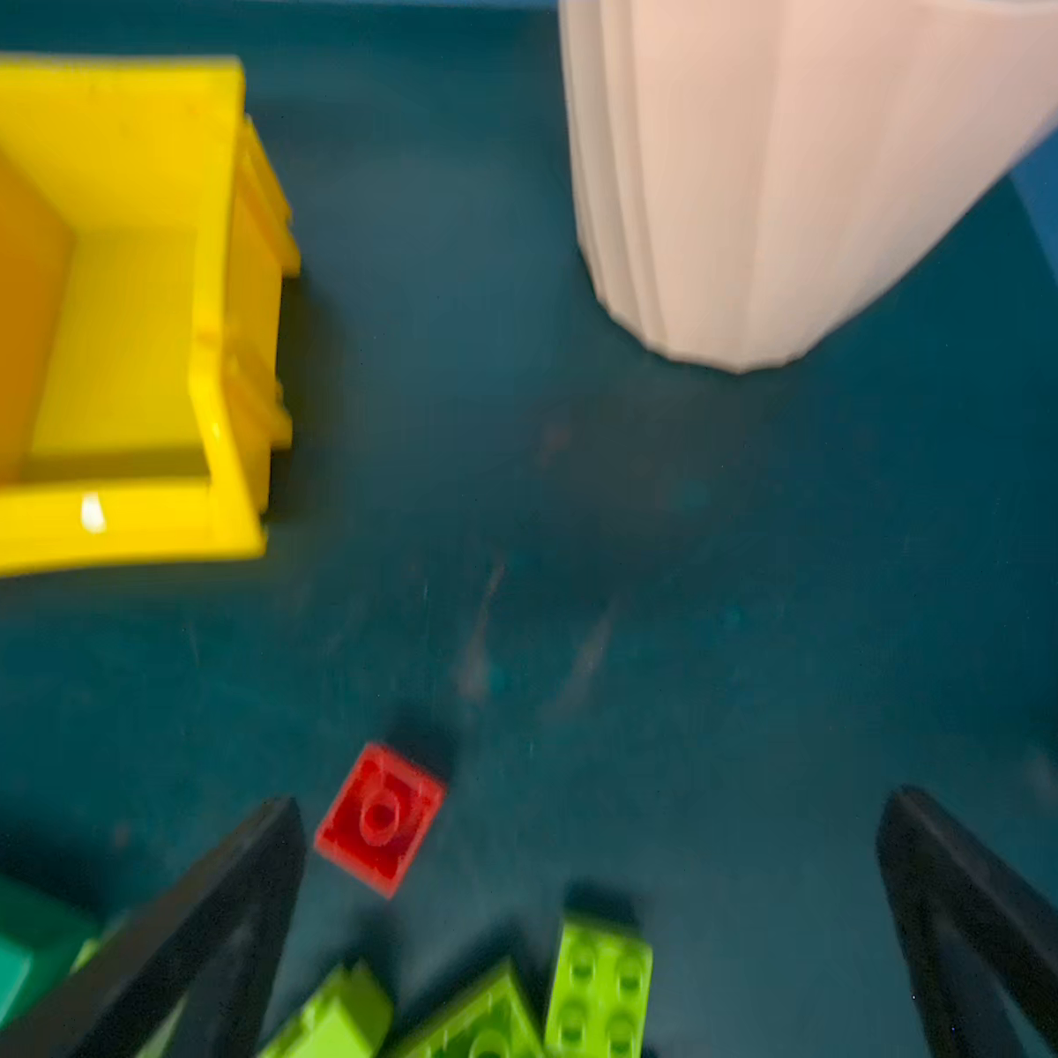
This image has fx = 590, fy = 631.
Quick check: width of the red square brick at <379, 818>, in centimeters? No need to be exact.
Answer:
Best guess: 3 centimeters.
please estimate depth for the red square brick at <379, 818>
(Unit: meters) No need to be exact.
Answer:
The camera is 0.22 meters from the red square brick at <379, 818>.
